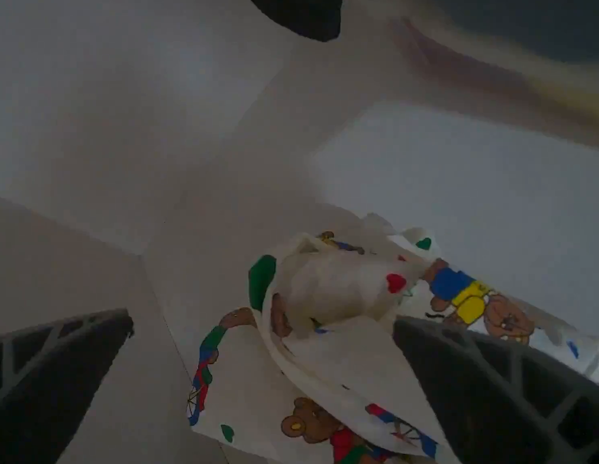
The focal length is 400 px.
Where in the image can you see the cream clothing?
[312,367]

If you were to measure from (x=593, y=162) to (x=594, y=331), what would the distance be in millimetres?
103

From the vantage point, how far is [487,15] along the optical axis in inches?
8.75

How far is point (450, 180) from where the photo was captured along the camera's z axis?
0.288m

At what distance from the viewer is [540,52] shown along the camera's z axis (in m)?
0.216

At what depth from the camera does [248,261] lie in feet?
1.263

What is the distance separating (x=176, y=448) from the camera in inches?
11.31

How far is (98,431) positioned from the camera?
0.813 ft

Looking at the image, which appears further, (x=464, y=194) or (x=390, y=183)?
(x=390, y=183)

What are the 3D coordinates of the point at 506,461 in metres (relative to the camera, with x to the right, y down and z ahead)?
(0.038, 0.042, 0.068)

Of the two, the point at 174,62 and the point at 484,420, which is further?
the point at 174,62

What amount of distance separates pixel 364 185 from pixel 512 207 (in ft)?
0.386

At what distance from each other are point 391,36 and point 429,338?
373mm

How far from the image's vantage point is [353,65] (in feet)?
1.321

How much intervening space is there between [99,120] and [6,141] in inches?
3.83

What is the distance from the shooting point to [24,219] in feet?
1.227

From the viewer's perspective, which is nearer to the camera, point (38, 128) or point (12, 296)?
point (12, 296)

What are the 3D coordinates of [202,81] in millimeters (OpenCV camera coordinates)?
(-112, -178, 443)
